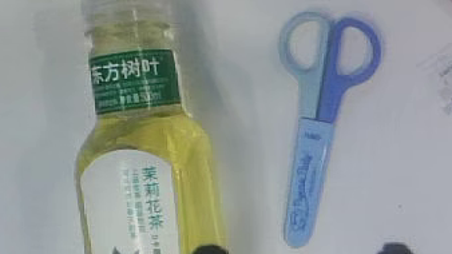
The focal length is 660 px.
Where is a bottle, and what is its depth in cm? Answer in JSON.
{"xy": [146, 182], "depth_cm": 29.9}
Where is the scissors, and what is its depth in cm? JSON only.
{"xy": [324, 86], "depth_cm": 34.4}
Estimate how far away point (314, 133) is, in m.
0.343
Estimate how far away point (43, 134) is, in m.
0.370
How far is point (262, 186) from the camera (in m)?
0.356
